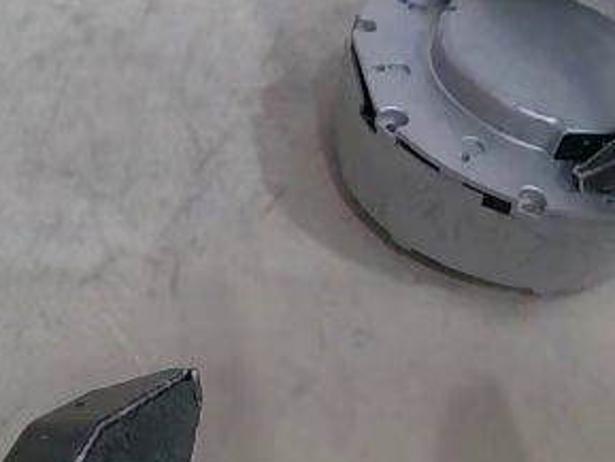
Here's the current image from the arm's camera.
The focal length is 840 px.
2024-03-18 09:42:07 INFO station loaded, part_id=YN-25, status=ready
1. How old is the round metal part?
Can't tell from the photo.
2. Of point [233, 99] and the motor housing seen at [456, 226], which sits deeper in the scene?
Point [233, 99].
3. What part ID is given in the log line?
YN-25
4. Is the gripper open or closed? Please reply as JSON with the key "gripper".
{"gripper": "open"}
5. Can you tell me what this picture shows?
A round, grey metal part with holes around its rim sits on a pale, scuffed surface, with dark gripper fingertips at the lower left and right edges.
